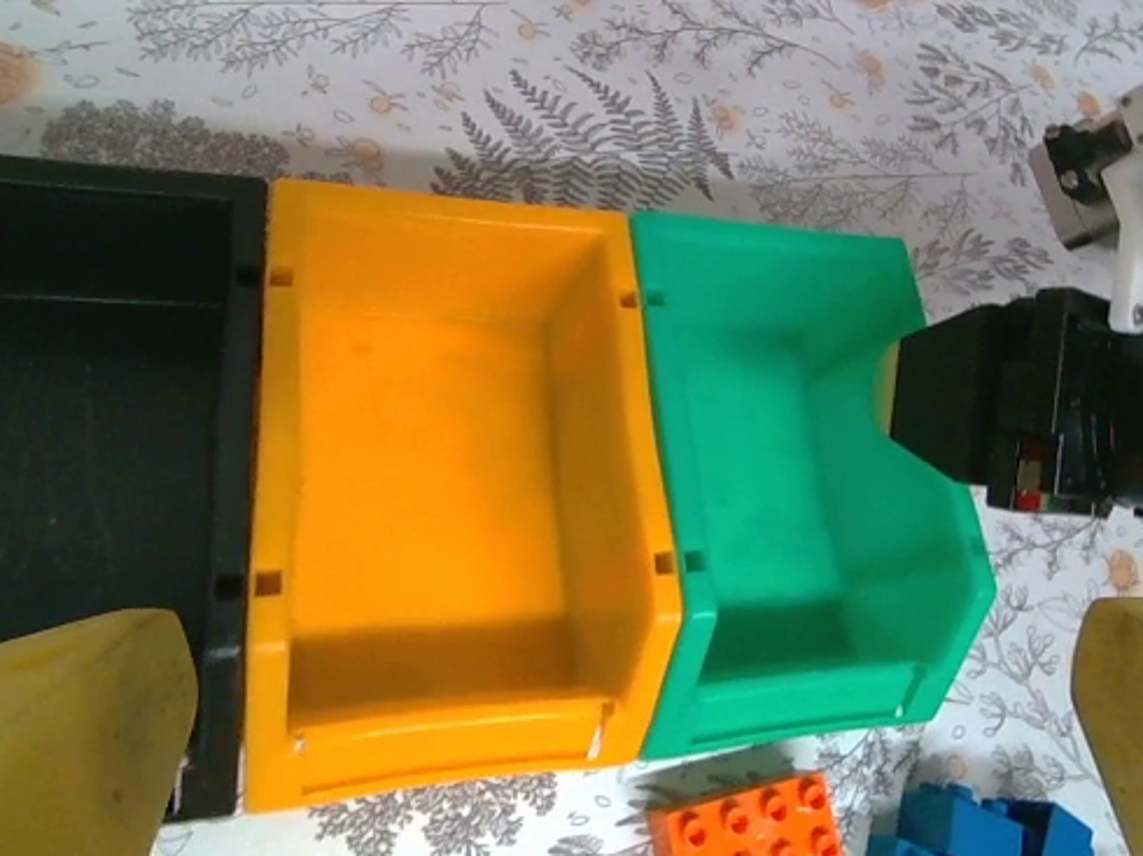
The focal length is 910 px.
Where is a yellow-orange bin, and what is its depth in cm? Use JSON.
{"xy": [463, 598], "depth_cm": 32.2}
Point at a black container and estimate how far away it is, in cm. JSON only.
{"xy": [59, 313], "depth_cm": 31.6}
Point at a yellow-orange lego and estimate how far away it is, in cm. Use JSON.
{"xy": [775, 826], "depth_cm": 31.3}
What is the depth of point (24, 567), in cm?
28.2
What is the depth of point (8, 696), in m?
0.072
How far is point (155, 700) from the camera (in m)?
0.088
